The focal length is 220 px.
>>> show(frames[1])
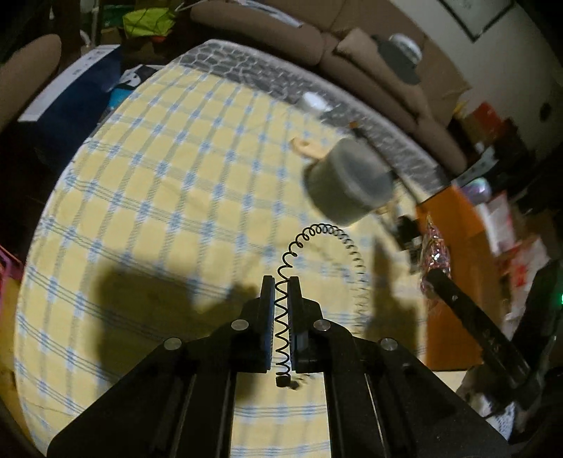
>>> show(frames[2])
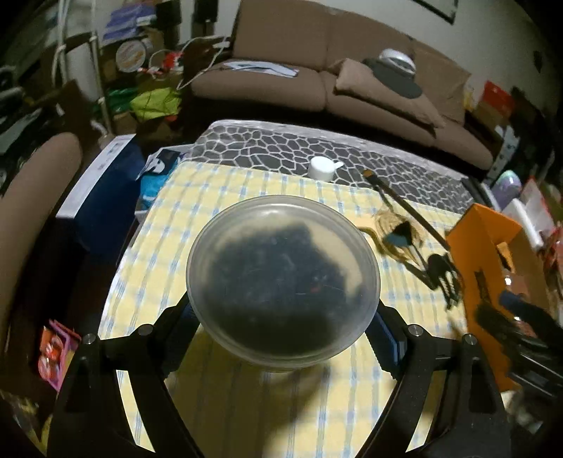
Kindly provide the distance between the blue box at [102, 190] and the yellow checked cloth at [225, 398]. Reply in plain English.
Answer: roughly 65.0 centimetres
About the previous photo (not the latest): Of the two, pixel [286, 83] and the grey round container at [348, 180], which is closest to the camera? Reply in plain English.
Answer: Closer: the grey round container at [348, 180]
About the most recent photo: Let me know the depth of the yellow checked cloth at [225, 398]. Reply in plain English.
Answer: About 14.7 centimetres from the camera.
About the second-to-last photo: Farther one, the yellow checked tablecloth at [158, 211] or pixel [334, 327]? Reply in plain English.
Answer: It's the yellow checked tablecloth at [158, 211].
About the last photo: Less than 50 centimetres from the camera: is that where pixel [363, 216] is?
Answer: yes
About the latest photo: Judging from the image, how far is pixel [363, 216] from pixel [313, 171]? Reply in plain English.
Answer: Around 10.8 centimetres, point to point.
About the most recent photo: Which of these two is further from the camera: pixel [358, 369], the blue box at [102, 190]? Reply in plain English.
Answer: The blue box at [102, 190] sits farther back.
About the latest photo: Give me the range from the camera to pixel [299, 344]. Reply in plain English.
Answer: It's 7.3 centimetres away.
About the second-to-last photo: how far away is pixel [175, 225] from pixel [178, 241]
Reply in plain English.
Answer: My estimate is 1.4 centimetres.
